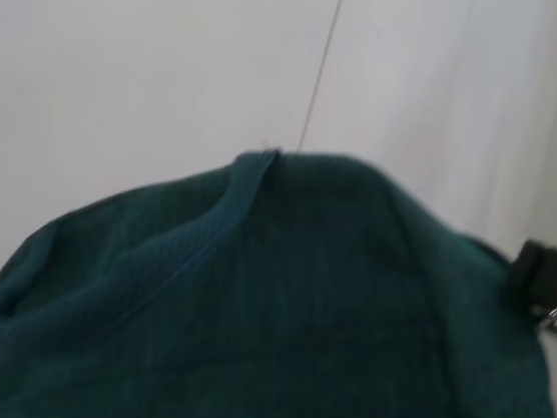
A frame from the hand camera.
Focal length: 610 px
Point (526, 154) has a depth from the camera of 52.6 in.
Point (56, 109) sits 16.2 in from the camera.
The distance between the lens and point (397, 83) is 31.2 in.
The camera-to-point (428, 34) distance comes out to 32.9 in.
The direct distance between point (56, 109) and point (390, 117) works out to 19.1 in.
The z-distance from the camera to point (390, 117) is 31.2 in.
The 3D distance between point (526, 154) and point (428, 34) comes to 24.1 in.
